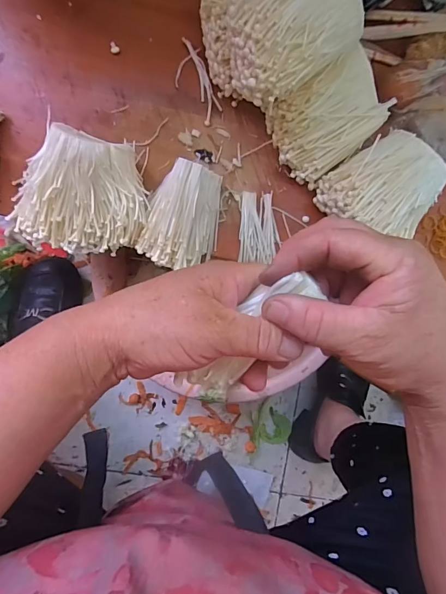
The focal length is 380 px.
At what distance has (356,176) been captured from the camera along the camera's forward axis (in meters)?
0.393

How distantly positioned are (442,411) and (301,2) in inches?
12.74

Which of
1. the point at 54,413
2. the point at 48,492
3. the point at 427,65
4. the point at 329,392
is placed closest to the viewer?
the point at 54,413

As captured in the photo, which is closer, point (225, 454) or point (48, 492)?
point (48, 492)

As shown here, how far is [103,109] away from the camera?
0.436m

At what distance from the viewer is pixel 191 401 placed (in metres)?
0.726

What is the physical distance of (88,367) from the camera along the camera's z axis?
0.208 metres

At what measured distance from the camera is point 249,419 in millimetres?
729

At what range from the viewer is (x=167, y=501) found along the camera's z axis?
14.72 inches

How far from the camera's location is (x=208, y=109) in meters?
0.439

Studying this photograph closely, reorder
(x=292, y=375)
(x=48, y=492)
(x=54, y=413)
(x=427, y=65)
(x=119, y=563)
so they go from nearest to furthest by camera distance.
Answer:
(x=119, y=563)
(x=54, y=413)
(x=48, y=492)
(x=427, y=65)
(x=292, y=375)

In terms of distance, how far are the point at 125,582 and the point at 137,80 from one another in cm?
46.3

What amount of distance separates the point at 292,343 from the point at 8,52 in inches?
17.96

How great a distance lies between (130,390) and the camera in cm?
71.4

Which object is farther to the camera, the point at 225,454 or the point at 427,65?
the point at 225,454

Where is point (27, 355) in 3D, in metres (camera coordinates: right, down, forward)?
(-0.103, 0.031, 0.201)

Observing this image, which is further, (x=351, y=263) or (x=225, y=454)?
(x=225, y=454)

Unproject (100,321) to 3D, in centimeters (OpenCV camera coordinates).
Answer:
(-6.6, 1.3, 20.6)

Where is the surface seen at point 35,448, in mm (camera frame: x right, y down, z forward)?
(-106, 86, 216)

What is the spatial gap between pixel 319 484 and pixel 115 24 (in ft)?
2.650

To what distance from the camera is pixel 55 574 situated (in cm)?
19.1

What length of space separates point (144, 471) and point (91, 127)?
23.33 inches

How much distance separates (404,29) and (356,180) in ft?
0.617
